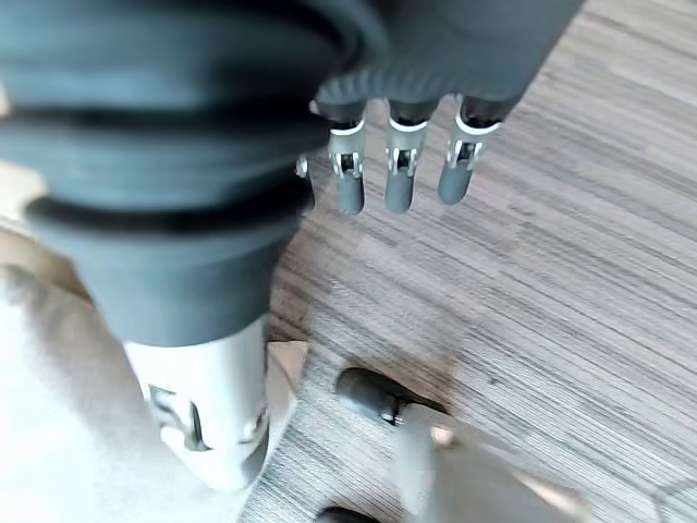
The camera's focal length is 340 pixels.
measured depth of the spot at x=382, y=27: 57 mm.
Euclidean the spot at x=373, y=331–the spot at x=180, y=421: 495 mm.
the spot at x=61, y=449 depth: 245 mm.
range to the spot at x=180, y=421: 103 mm.
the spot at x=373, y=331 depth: 583 mm.
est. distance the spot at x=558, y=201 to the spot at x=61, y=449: 717 mm.
